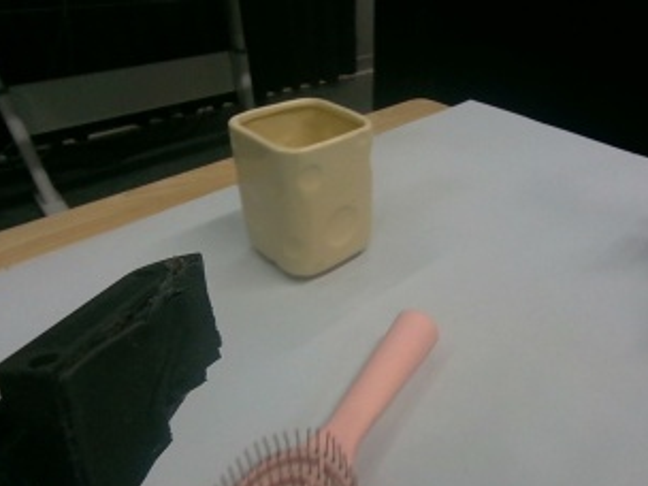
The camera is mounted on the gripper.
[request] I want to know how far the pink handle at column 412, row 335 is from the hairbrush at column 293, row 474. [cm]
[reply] 10.3 cm
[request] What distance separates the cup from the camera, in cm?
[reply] 37.3 cm
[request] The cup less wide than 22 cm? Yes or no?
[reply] yes
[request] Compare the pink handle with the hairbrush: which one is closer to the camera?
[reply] the hairbrush
